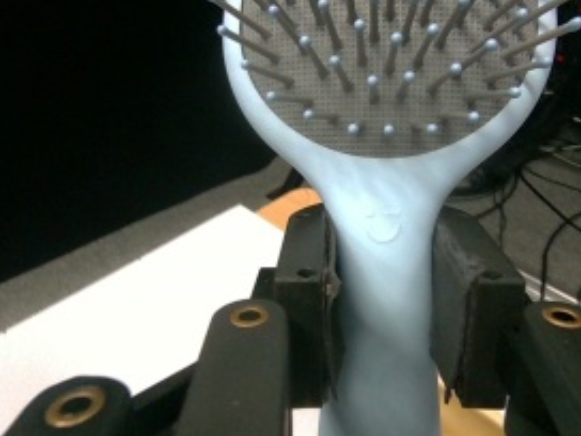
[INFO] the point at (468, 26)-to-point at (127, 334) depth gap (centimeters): 32
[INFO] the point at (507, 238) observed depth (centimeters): 140
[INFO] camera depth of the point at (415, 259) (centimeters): 9
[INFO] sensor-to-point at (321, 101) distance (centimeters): 9
